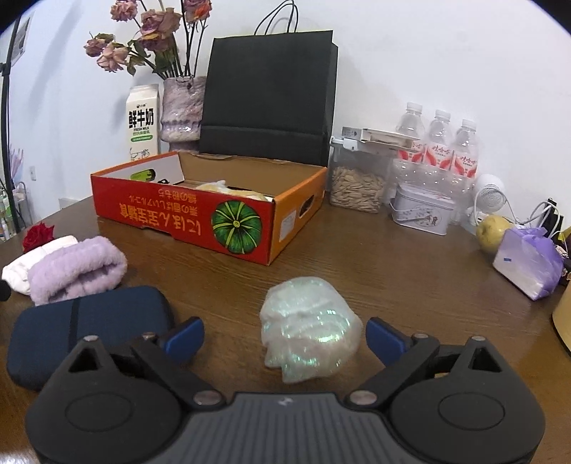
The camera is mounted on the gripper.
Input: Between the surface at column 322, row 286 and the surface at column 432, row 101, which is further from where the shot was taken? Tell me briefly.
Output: The surface at column 432, row 101.
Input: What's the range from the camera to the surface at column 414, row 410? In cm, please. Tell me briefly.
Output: 4.8cm, roughly.
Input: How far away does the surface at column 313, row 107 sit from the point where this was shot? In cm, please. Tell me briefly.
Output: About 39.7cm from the camera.
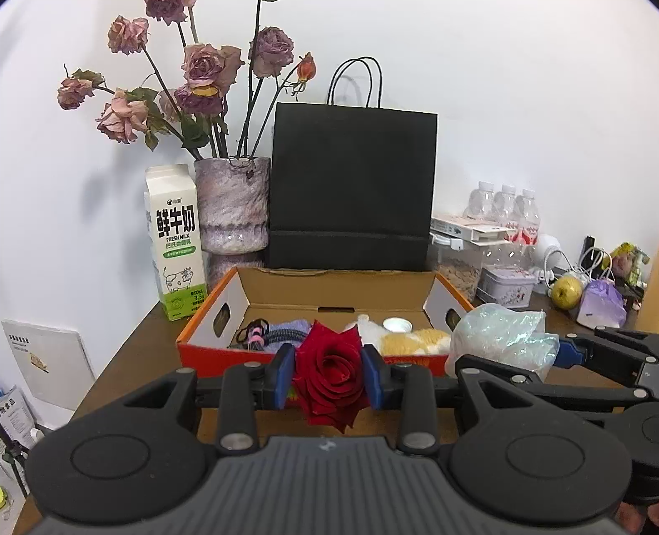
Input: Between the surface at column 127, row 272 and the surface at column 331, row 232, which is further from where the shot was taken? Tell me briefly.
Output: The surface at column 127, row 272.
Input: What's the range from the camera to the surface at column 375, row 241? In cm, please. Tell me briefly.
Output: 48.3cm, roughly.
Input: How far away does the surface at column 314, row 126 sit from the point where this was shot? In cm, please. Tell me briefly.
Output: About 43.2cm from the camera.
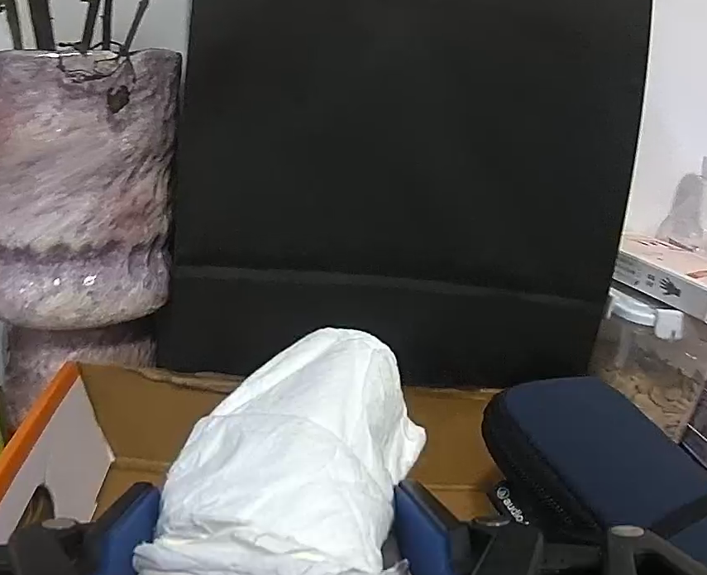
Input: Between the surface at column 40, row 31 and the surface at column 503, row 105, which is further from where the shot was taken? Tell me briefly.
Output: The surface at column 503, row 105.
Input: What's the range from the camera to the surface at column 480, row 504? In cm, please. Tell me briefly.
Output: 35.3cm, roughly.
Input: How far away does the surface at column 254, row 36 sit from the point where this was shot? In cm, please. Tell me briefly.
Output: About 29.1cm from the camera.
